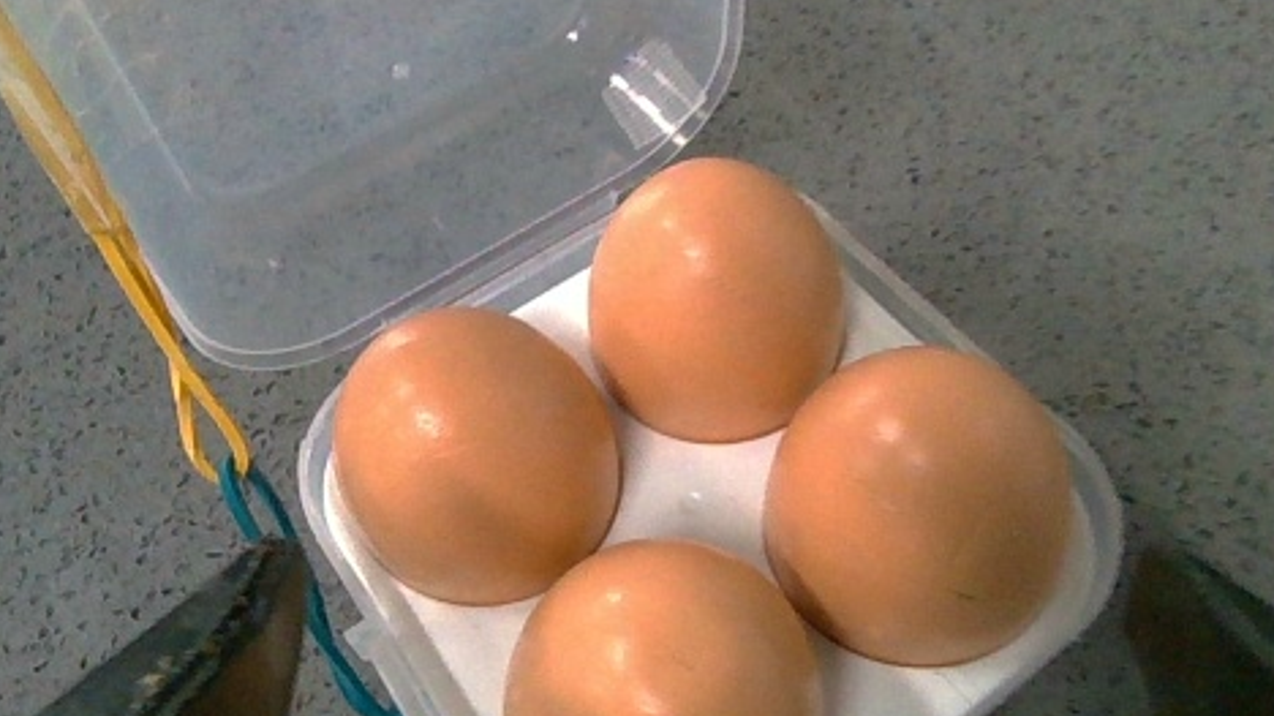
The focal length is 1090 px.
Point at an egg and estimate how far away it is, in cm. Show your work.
Location: (720, 276)
Edge pixels: (717, 159), (717, 442)
Size in the image = 442 - 159 = 283 px
Physical size ≈ 4.5 cm
Depth = focal length * physical size / size in the image = 1090 * 4.5 / 283 = 17.3 cm
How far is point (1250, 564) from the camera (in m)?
0.187
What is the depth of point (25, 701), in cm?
19.2
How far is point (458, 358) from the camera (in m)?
0.155
